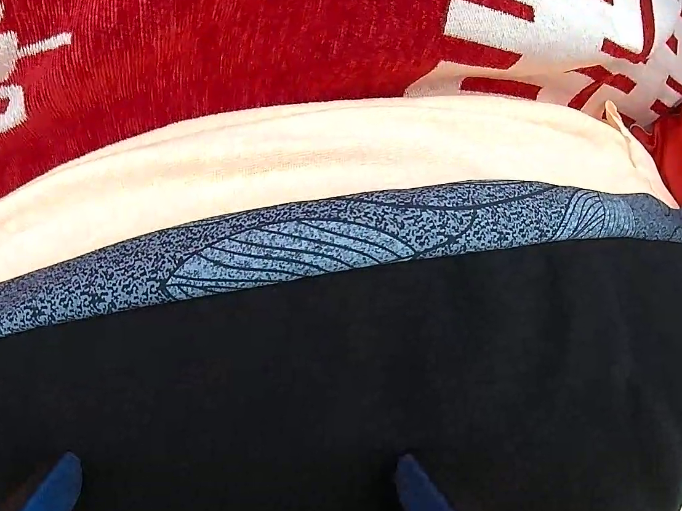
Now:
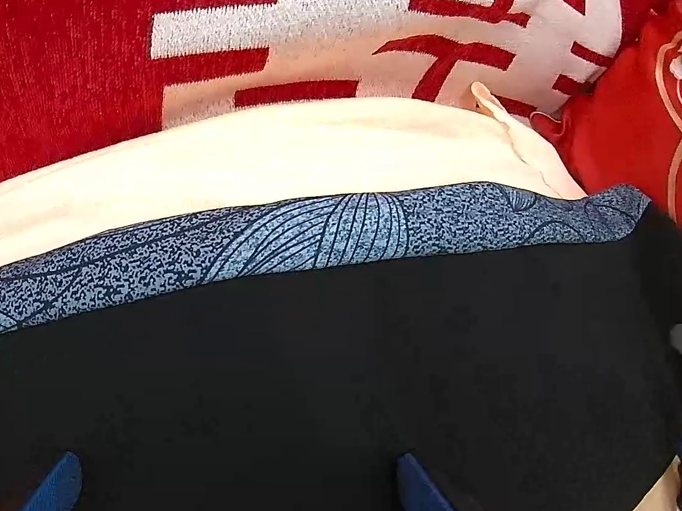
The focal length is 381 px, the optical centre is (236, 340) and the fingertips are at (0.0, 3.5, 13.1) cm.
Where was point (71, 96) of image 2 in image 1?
[357, 41]
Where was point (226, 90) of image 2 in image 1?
[466, 74]
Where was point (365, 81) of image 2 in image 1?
[545, 88]
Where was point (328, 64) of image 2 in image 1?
[538, 74]
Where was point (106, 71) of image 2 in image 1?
[403, 29]
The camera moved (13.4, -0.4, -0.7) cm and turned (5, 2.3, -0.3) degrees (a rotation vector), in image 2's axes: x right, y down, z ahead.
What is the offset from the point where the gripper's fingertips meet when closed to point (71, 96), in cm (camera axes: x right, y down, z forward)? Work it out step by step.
Match in image 1: (357, 41)
Lens distortion: too large to triangulate
Depth by eye ≈ 14.9 cm
Right of the camera ≈ -8.3 cm
Down from the camera ≈ -12.3 cm
Offset = (right, down, depth) - fingertips = (-8.3, -12.3, 14.9) - (0.0, 3.5, 13.1) = (-8.3, -15.8, 1.8) cm
If I closed now, would that point be between the fingertips? no
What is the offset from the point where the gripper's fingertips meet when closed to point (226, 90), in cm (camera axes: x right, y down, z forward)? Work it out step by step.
Match in image 1: (466, 74)
Lens distortion: too large to triangulate
Depth by eye ≈ 17.1 cm
Right of the camera ≈ -0.5 cm
Down from the camera ≈ -13.4 cm
Offset = (right, down, depth) - fingertips = (-0.5, -13.4, 17.1) - (0.0, 3.5, 13.1) = (-0.5, -16.9, 4.0) cm
If I closed now, would that point be between the fingertips? no
